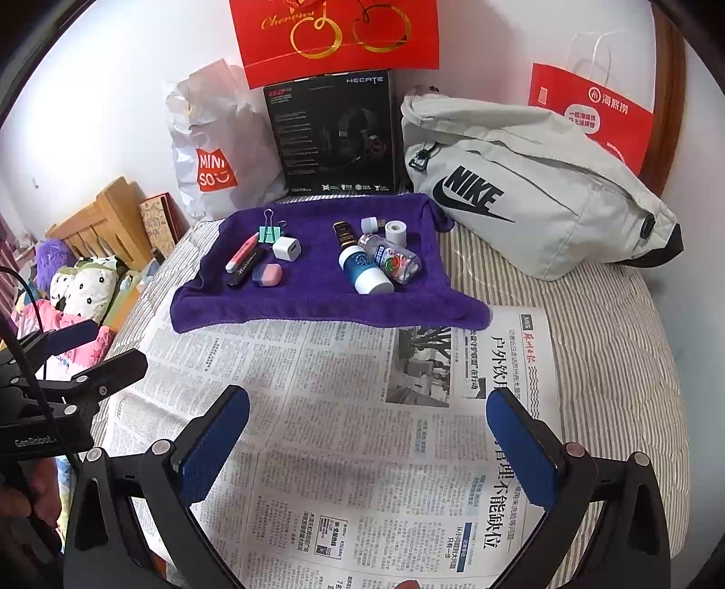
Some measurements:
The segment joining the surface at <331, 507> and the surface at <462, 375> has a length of 17.5 centimetres.
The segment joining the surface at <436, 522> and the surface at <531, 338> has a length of 20.8 centimetres.
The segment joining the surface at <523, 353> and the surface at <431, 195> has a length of 27.5 centimetres.
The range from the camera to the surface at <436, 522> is 17.4 centimetres.
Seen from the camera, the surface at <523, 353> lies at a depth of 25.8 centimetres.
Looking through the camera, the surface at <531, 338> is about 26.4 centimetres away.
